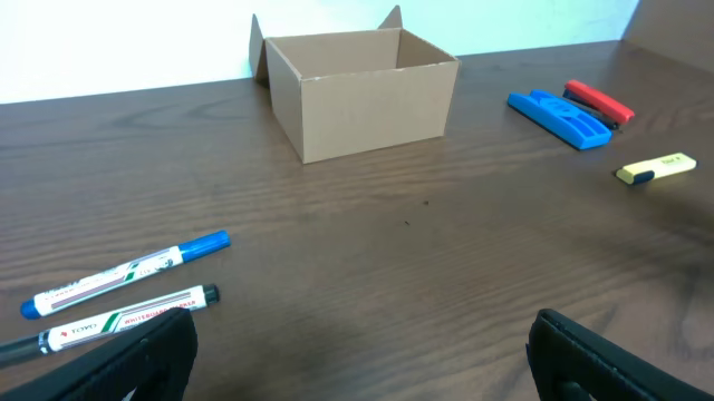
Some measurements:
**Question:** What's the end-to-end length of the blue clip?
**Answer:** 12.1 centimeters

**Question:** The yellow highlighter at (x=648, y=170) to the blue clip at (x=576, y=127), how far?
**Answer:** 9.6 centimeters

**Question:** Checking: how far is the yellow highlighter from my camera right now?
**Answer:** 41.1 centimeters

